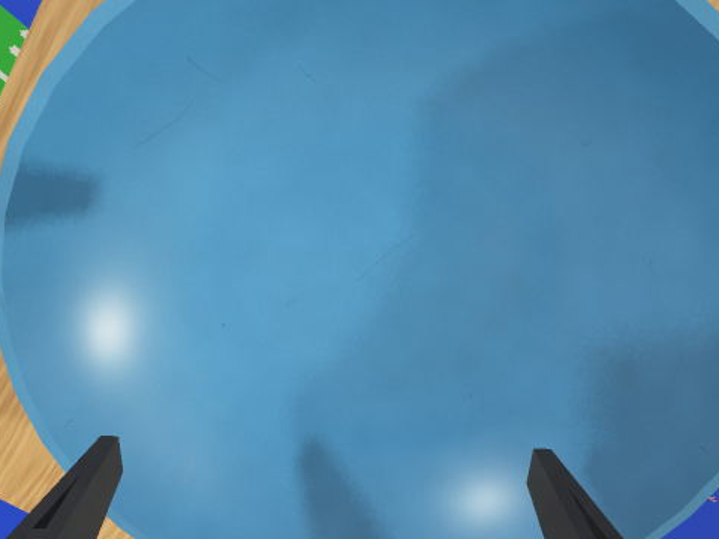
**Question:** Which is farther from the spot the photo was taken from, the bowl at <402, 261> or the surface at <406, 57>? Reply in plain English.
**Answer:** The bowl at <402, 261>, by depth.

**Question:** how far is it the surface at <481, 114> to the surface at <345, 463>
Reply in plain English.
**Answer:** My estimate is 10 centimetres.

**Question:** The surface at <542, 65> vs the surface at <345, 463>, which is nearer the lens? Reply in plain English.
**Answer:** It looks like the surface at <542, 65> is nearer.

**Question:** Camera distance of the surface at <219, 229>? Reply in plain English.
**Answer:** 16 centimetres from the camera.

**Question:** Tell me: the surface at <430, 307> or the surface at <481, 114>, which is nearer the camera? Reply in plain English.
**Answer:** The surface at <481, 114>, it seems.

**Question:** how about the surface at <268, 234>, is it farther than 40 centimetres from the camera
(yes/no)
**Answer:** no

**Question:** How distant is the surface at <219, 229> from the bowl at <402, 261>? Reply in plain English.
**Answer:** They're about 5 centimetres apart.

